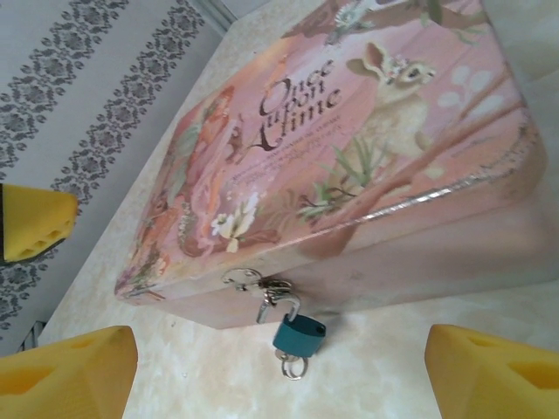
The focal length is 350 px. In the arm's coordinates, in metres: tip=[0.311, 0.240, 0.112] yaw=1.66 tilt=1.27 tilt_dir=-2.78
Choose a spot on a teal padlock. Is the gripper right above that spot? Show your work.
Teal padlock: pixel (300, 336)
Spot straight below the gripper: (432, 404)
Error right in the image: about -0.050 m
Error up in the image: about 0.036 m
Image right, in the arm's axes = (cos(yaw), sin(yaw)) = (cos(1.66), sin(1.66)) = (-0.089, 0.996)
Image up, in the arm's axes = (-sin(yaw), cos(yaw)) = (-0.996, -0.089)
Move = error right * image right + error up * image up = -0.050 * (-0.089, 0.996) + 0.036 * (-0.996, -0.089) = (-0.031, -0.053) m
Target = tip + move = (0.311, 0.240) + (-0.031, -0.053) = (0.280, 0.187) m
Distance to move = sqrt((-0.031)^2 + (-0.053)^2) = 0.061 m
Lined up (within 0.02 m)? 0.061 >= 0.02, so no
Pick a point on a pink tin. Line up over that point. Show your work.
Pink tin: pixel (334, 170)
Spot straight below the gripper: (432, 404)
Error right in the image: about 0.018 m (measured parallel to the ground, though from here the point appears left of the landing spot)
Error up in the image: about 0.067 m
Image right, in the arm's axes = (cos(yaw), sin(yaw)) = (cos(1.66), sin(1.66)) = (-0.089, 0.996)
Image up, in the arm's axes = (-sin(yaw), cos(yaw)) = (-0.996, -0.089)
Move = error right * image right + error up * image up = 0.018 * (-0.089, 0.996) + 0.067 * (-0.996, -0.089) = (-0.068, 0.012) m
Target = tip + move = (0.311, 0.240) + (-0.068, 0.012) = (0.243, 0.252) m
Distance to move = sqrt((-0.068)^2 + 0.012^2) = 0.069 m
Lined up before the move (within 0.02 m)? 0.069 >= 0.02, so no
